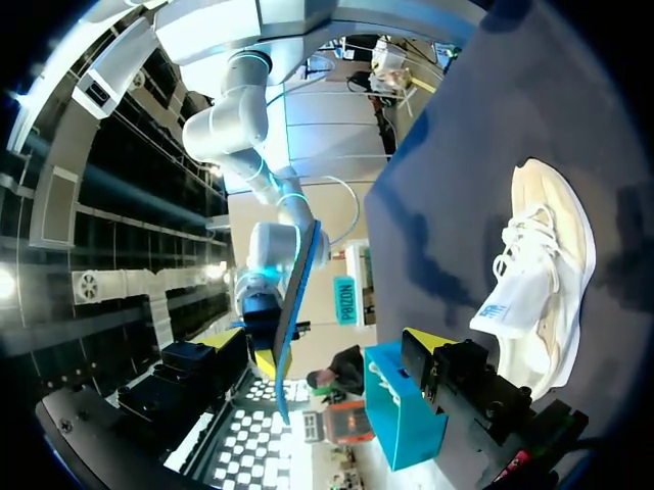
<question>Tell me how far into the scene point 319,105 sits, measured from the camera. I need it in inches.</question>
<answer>Maybe 86.5 in.</answer>
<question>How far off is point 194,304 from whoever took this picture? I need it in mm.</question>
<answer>I'd estimate 5072 mm.</answer>
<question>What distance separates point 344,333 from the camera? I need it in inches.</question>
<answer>Its depth is about 98.5 in.</answer>
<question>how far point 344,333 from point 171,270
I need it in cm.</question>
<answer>roughly 426.3 cm</answer>
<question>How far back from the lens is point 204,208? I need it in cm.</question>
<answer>564.0 cm or so.</answer>
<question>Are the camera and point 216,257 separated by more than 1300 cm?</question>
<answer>No.</answer>
